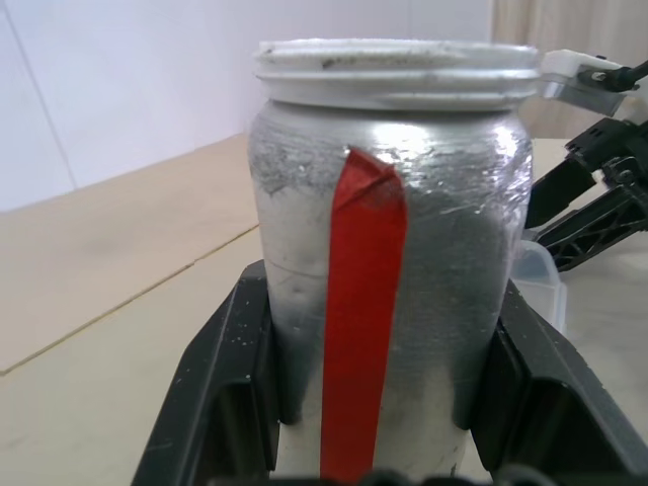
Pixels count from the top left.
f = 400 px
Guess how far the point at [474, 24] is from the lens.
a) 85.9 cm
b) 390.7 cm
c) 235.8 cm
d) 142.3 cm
a)
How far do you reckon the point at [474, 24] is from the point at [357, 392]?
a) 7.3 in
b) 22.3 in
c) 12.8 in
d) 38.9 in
d)
